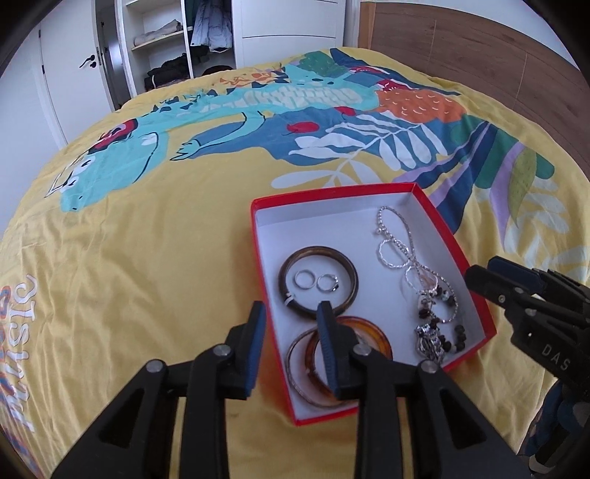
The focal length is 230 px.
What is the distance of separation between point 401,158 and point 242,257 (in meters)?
0.308

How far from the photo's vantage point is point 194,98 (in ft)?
1.872

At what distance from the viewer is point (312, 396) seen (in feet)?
0.500

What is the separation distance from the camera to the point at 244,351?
7.7cm

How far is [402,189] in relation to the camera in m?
0.251

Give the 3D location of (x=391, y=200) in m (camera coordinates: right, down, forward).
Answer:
(0.125, -0.060, 0.261)

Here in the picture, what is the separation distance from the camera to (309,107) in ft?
1.464

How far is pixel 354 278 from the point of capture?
0.208 meters

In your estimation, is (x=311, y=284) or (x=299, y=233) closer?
(x=311, y=284)

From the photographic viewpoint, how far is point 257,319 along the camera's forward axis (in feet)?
0.323

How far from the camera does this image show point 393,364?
70mm

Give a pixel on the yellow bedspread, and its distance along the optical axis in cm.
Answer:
[147,239], 24.4 cm

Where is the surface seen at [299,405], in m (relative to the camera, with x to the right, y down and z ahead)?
(0.006, 0.125, 0.149)

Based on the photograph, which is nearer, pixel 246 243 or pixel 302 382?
pixel 302 382

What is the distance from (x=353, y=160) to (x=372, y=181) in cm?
5.3

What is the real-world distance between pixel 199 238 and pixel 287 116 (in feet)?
1.121

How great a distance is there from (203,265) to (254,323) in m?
0.150

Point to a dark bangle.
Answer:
(318,281)

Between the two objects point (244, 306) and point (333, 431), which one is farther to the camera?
point (244, 306)

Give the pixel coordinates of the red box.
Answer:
(258, 235)
